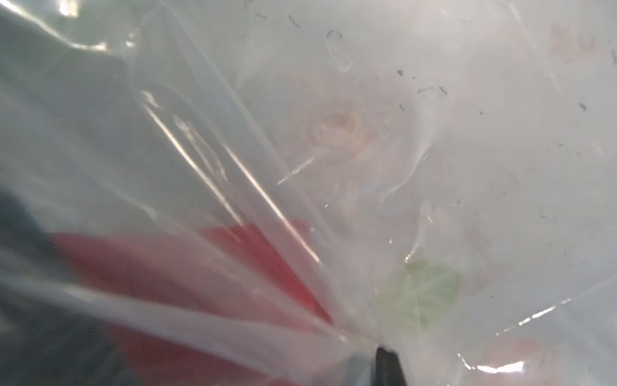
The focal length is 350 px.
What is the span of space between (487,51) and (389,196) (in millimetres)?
102

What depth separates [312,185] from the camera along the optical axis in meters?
0.193

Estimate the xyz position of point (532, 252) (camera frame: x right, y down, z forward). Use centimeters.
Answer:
(11.9, 2.9, 17.1)

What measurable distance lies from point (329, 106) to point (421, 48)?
2.54 inches

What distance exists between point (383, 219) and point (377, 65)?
0.084 meters

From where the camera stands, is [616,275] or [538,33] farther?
[538,33]

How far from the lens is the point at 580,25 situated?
0.186 meters

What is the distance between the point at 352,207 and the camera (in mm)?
188

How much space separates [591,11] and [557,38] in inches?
1.19

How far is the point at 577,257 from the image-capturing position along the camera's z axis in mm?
167

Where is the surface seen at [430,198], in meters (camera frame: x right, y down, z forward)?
(0.067, 0.003, 0.183)

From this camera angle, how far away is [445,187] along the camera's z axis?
182mm

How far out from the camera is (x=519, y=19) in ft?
0.629

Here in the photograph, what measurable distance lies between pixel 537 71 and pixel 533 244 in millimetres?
95

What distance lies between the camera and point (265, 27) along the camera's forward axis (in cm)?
21.2

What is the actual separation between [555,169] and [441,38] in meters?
0.096

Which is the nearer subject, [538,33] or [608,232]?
[608,232]

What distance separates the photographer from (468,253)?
176 millimetres

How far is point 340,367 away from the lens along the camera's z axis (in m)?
0.175

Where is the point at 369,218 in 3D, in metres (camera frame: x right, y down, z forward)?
(0.034, 0.012, 0.186)
